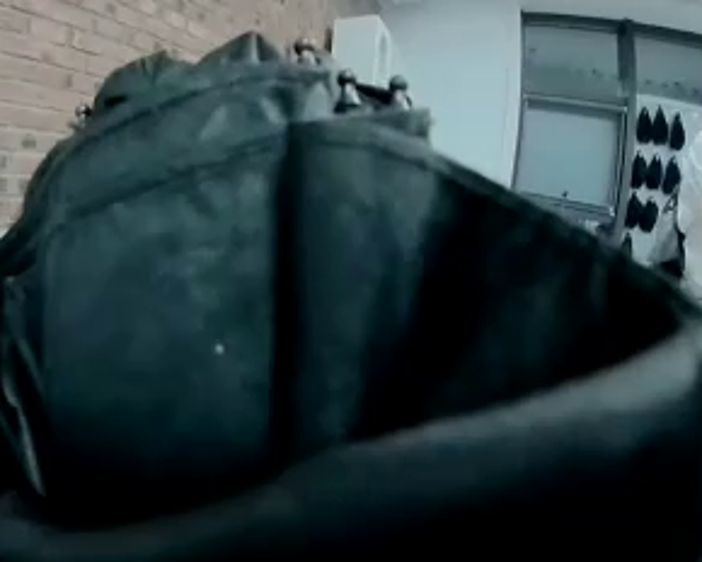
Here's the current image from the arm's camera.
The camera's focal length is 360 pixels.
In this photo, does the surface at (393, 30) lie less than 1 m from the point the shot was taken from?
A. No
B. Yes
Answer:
A
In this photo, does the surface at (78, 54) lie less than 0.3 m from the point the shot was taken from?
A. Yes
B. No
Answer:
B
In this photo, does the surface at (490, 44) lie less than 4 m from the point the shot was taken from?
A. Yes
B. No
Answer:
A
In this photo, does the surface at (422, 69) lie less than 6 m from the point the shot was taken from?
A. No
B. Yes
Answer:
B
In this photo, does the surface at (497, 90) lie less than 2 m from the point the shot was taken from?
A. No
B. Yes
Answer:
A
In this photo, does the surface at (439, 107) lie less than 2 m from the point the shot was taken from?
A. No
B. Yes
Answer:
A
